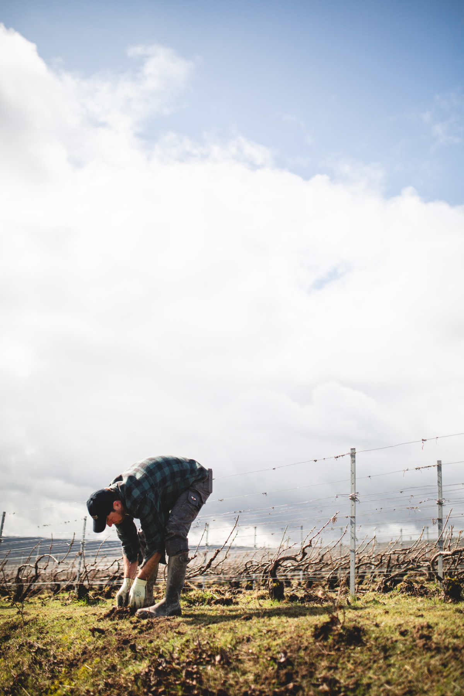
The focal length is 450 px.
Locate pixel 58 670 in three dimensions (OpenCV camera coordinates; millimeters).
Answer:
(-1561, 2908, 4070)

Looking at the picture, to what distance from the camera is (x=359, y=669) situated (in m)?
2.77

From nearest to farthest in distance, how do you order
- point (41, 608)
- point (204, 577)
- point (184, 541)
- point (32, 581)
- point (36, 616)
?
point (184, 541), point (36, 616), point (41, 608), point (204, 577), point (32, 581)

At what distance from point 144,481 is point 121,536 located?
3.60 ft

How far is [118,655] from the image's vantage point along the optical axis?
3.87 m

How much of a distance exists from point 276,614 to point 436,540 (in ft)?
12.1

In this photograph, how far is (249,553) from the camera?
51.5ft

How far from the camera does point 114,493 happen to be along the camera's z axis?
201 inches

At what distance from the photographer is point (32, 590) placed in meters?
10.9

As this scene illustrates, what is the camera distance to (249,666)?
3.08 meters

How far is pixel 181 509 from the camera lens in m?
5.09

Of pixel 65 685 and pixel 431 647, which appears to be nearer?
pixel 431 647

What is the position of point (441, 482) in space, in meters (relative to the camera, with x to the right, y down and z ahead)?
(3.32, 2.14, 7.15)

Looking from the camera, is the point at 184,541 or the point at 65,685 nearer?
the point at 65,685

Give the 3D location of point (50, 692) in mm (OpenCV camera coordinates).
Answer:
(-1525, 2895, 3789)

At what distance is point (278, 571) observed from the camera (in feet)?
34.7

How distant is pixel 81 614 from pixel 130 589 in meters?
1.77

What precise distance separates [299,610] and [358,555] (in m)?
9.16

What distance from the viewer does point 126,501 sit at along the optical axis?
16.2 feet

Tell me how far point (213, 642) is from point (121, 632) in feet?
4.33

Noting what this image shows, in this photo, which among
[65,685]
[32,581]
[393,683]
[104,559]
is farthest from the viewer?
[104,559]

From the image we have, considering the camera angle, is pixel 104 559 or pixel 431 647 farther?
pixel 104 559

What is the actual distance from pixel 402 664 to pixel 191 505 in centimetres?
286
